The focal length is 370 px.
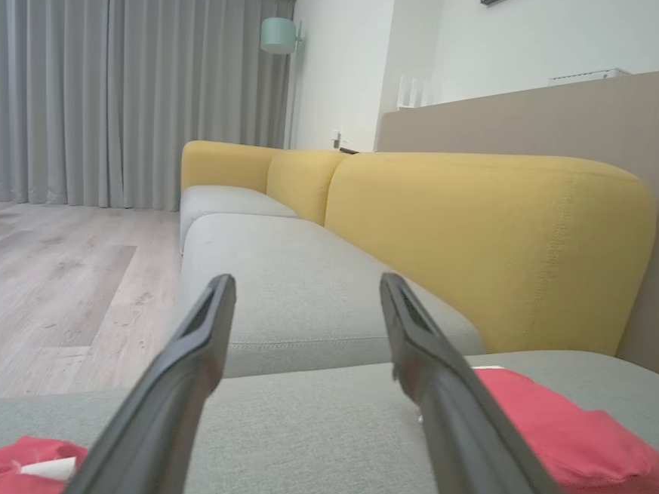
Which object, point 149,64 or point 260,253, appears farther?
point 149,64

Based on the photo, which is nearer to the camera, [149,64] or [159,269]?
[159,269]

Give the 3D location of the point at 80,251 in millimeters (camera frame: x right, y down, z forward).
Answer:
(-1316, 23, 1856)

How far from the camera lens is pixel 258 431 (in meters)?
0.301

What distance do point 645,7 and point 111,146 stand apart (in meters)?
3.400

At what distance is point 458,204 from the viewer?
0.899 m

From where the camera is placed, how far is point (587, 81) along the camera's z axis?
3.136 feet

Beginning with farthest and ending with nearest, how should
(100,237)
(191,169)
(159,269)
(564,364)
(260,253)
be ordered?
1. (191,169)
2. (100,237)
3. (159,269)
4. (260,253)
5. (564,364)

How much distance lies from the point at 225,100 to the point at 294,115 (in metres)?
0.654

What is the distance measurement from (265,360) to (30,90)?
3.455 metres

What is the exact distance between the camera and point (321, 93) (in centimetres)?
264.4

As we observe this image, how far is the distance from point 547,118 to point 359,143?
3.650ft

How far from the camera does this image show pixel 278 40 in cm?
283.4

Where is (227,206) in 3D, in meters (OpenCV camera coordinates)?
(-0.483, -0.194, 1.736)

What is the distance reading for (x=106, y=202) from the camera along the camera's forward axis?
10.248 ft

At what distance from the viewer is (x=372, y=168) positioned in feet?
4.400

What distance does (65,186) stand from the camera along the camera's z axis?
297.1 centimetres
